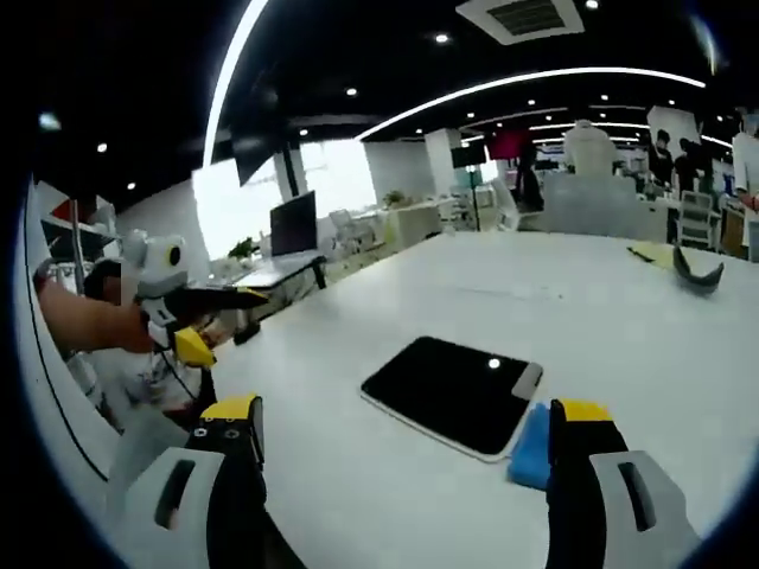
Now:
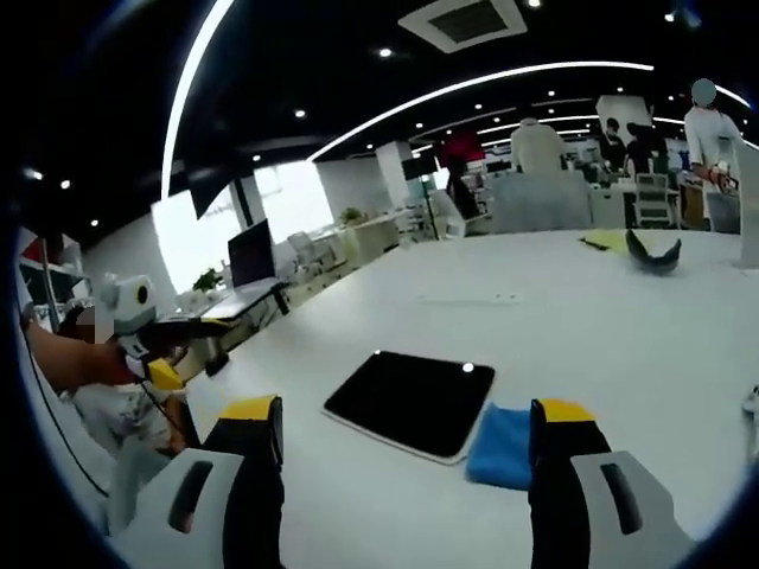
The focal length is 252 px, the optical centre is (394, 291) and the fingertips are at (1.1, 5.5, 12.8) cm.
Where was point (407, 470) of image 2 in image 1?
[444, 463]
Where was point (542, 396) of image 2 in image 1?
[569, 396]
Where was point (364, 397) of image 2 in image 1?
[404, 382]
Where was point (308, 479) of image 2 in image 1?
[341, 462]
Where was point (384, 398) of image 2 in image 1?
[426, 386]
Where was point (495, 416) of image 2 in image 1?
[541, 417]
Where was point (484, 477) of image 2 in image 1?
[525, 479]
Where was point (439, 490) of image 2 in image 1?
[476, 488]
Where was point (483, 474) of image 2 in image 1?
[525, 477]
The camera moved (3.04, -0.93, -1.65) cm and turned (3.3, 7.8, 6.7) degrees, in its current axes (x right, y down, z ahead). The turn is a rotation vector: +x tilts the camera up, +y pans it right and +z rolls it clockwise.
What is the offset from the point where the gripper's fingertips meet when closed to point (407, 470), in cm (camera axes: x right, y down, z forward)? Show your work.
In image 1: (444, 463)
Lens distortion: too large to triangulate
Depth by eye ≈ 22.9 cm
Right of the camera ≈ 1.4 cm
Down from the camera ≈ 20.0 cm
Offset = (right, down, depth) − fingertips = (1.4, 20.0, 22.9) − (1.1, 5.5, 12.8) = (0.3, 14.5, 10.1) cm
Would closing now pinch that exact spot? no
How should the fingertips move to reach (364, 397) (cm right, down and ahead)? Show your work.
In image 1: (404, 382)
Lens distortion: too large to triangulate
Depth by eye ≈ 35.8 cm
Right of the camera ≈ -4.6 cm
Down from the camera ≈ 16.3 cm
Offset = (right, down, depth) − fingertips = (-4.6, 16.3, 35.8) − (1.1, 5.5, 12.8) = (-5.7, 10.8, 23.0) cm
Would closing now pinch that exact spot? no
